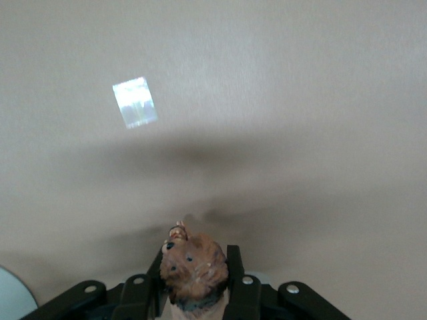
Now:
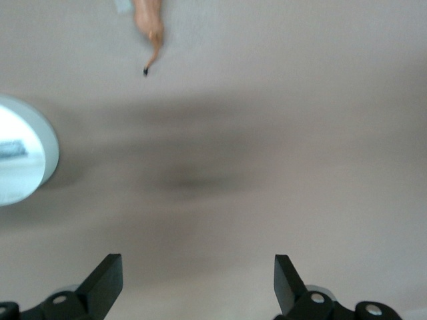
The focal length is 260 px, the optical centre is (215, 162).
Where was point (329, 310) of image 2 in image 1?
on the gripper
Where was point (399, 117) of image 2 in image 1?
out of view
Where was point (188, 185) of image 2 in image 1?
out of view
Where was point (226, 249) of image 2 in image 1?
out of view
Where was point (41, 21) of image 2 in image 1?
[21, 151]
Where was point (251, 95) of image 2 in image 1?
[331, 221]
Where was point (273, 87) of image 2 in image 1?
[365, 207]
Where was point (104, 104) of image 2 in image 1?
[109, 254]
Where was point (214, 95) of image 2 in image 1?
[274, 227]
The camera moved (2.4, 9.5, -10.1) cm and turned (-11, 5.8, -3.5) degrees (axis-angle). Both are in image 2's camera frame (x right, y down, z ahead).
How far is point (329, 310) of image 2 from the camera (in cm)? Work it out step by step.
Same point in image 1: it moves with the camera, so can't triangulate
Depth by eye: about 9.7 cm
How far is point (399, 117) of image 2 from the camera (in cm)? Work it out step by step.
Same point in image 1: out of view, so can't triangulate
Depth by eye: about 36.2 cm
